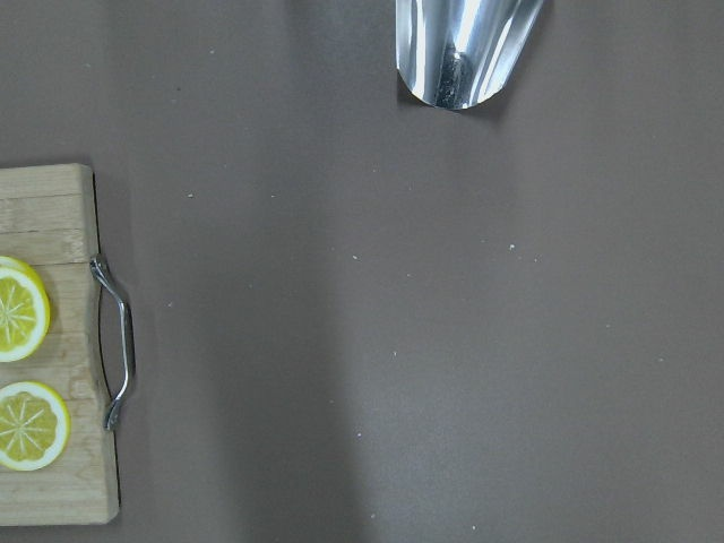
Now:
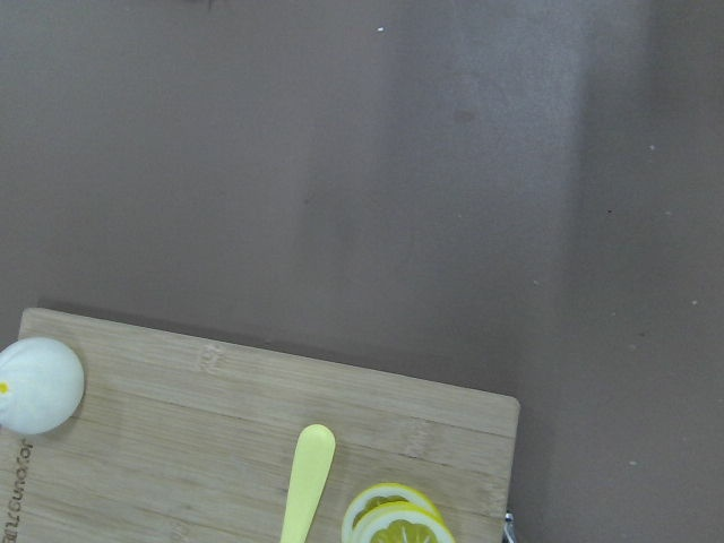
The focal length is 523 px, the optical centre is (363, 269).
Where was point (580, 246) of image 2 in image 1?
[116, 25]
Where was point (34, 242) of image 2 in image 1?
out of view
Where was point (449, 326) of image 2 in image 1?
[27, 121]
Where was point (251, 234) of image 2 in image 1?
out of view
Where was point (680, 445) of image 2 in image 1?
[223, 171]
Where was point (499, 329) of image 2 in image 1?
[67, 113]
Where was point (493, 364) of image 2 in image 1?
[69, 144]
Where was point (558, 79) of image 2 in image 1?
out of view
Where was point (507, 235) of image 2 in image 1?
[56, 31]
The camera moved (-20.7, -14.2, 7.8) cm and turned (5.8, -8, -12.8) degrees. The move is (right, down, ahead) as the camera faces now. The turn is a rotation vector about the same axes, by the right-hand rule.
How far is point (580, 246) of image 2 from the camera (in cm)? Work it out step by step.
Same point in image 1: (116, 25)
Lens distortion: small
With the camera's turn undone = (116, 25) rotated by (-5.8, 8, 12.8) degrees = (256, 60)
Parallax in x = 256 - 580 = -324 px
Pixels from centre = 256 - 363 = -107 px
Depth = (focal length · move right - pixels from centre · move ahead) / parallax = (523 · (-20.7) - (-107) · 7.8) / (-324) = (-10826.1 - (-834.6)) / (-324) = -9991.5 / (-324) = 30.8 cm
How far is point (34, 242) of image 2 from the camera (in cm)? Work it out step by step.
Same point in image 1: out of view, so can't triangulate
Estimated depth ≈ 37.9 cm
